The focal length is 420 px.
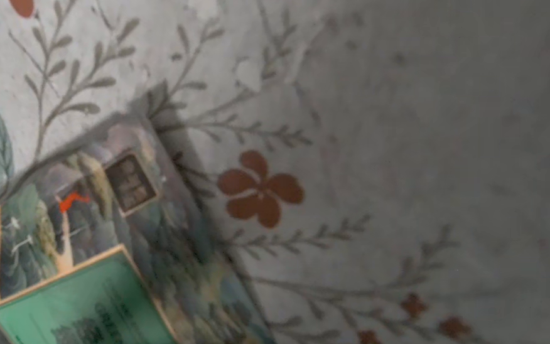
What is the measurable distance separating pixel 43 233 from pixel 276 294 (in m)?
0.06

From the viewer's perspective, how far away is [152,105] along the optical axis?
0.08 metres

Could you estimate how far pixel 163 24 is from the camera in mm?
76

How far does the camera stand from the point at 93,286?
89 mm

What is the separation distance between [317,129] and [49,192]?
6.0 centimetres

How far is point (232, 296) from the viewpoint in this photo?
0.09m

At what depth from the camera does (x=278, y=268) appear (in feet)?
0.28

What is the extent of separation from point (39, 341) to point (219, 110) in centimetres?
7.5

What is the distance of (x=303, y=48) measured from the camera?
0.07m

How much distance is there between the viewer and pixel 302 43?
0.07m

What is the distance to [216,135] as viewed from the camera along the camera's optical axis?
0.08 meters

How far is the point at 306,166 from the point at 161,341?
4.9cm

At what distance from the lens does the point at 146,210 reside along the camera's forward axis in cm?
8.4

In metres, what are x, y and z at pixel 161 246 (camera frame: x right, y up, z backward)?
(-0.024, -0.014, -0.085)

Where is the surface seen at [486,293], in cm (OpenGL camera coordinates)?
(3.1, -1.8, -7.9)

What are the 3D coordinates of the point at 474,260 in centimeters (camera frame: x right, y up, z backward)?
(2.9, -1.3, -7.8)

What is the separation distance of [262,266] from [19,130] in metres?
0.06

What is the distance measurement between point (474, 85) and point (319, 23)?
2.3cm
